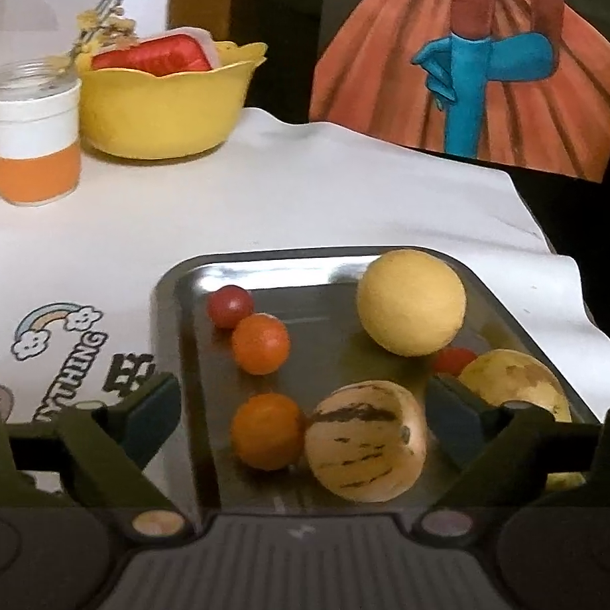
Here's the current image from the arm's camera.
further back: the striped melon or the yellow bowl: The yellow bowl.
nearer item, the red cherry tomato at (229,305) vs the speckled yellow fruit at (518,384): The speckled yellow fruit.
greater camera distance (the orange tomato at (266,431), the steel tray): The steel tray.
further back: the orange-and-white jar or the round yellow fruit at (412,303): The orange-and-white jar.
object width the round yellow fruit at (412,303): 2.3in.
